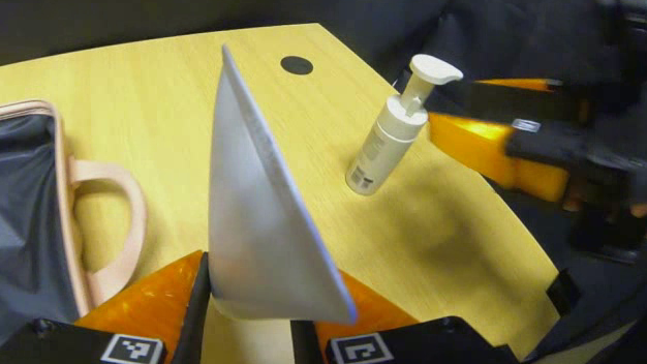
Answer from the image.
<question>Judge whether the wooden table located at column 174, row 100 lies more than 40 inches away from the camera.</question>
<answer>Nope.</answer>
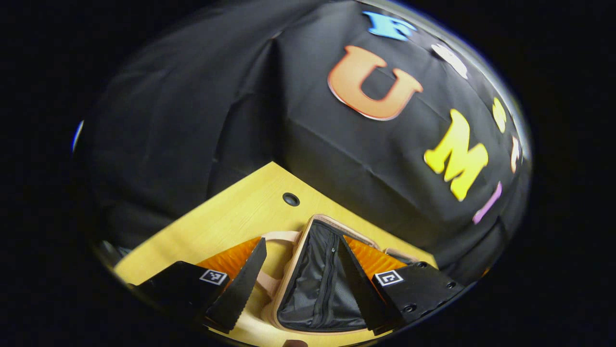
<question>Judge whether the spot at pixel column 405, row 114 lies more than 8 inches away from the camera.</question>
<answer>Yep.</answer>
